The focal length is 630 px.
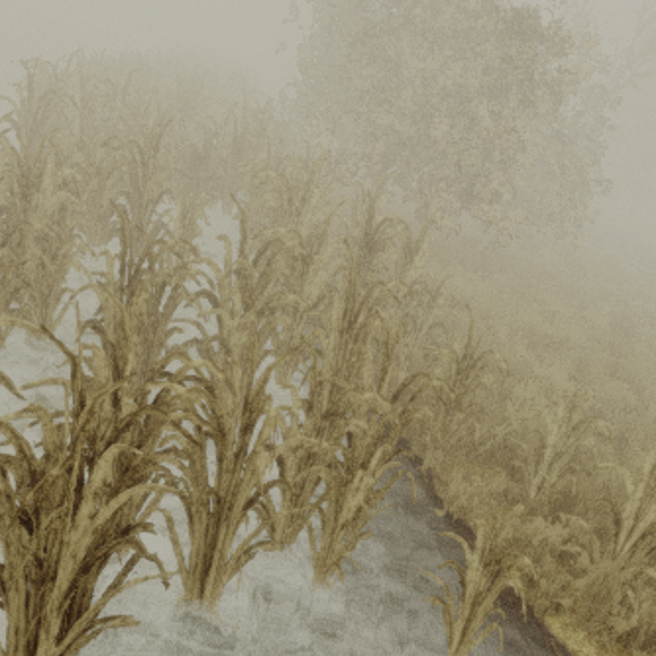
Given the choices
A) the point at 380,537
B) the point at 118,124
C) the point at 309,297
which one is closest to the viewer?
the point at 380,537

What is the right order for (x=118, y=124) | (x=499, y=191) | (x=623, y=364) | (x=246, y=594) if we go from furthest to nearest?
1. (x=499, y=191)
2. (x=118, y=124)
3. (x=623, y=364)
4. (x=246, y=594)

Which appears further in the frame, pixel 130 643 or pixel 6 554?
pixel 130 643

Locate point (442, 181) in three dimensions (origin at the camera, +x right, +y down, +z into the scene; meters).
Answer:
(2.53, -3.16, 13.41)

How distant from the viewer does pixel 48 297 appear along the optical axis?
6.03 m

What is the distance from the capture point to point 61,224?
6.47 m

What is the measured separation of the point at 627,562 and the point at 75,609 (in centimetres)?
343

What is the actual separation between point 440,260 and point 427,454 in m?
7.08

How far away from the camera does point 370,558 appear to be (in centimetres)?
457

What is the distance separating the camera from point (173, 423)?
9.49 ft

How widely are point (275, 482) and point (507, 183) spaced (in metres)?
10.9

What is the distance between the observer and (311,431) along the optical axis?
3.83 meters

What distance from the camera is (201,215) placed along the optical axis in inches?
296

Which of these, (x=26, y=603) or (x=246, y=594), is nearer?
(x=26, y=603)

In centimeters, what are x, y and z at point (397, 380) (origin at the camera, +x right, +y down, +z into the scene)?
(79, 57, 683)

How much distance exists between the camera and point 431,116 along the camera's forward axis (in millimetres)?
12583

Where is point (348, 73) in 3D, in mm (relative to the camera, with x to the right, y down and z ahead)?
(573, -6218, 15489)

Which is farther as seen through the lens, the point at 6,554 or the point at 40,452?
the point at 40,452

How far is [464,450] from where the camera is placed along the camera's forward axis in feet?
17.7

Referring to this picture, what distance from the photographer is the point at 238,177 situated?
1201 centimetres

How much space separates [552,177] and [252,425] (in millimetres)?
16378

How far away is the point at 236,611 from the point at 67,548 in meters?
1.47
